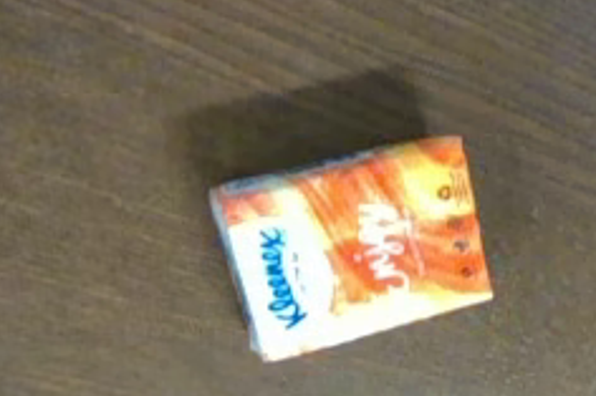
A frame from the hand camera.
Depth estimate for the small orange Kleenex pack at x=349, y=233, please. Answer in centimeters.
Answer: The depth is 24.0 cm.
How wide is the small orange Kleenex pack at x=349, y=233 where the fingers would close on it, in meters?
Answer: Maybe 0.051 m.
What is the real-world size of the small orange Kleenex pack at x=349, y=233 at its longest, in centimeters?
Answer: It's about 7.3 cm long.
